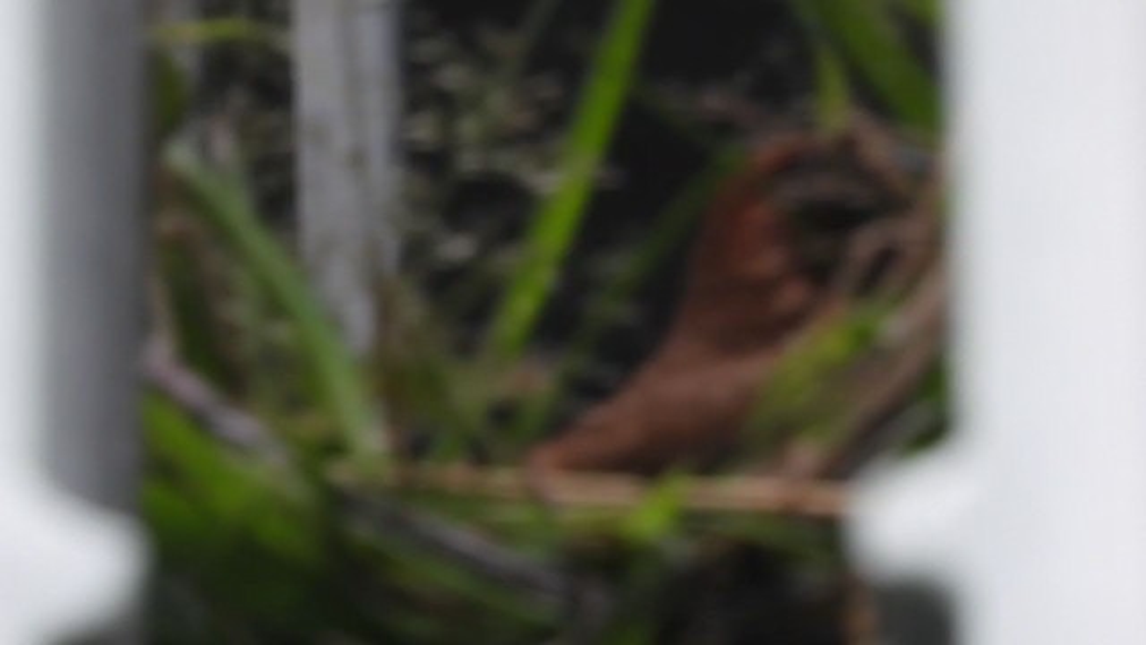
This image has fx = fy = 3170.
Work out how far the green grass blade at [285, 294] is from the camera's viewpoint. Give it in inches.

22.3 inches.

I'd like the distance from the camera to the thin stick at [631, 491]. Give it in inches.

22.2 inches.

what depth is the spot at pixel [946, 310] at
Give it in inches.

22.2 inches.

Give me the range from the camera to the spot at pixel [333, 257]. Give it in inches.

22.3 inches.

Depth of the spot at pixel [991, 271] from the viewer? Give it in inches.

20.7 inches.

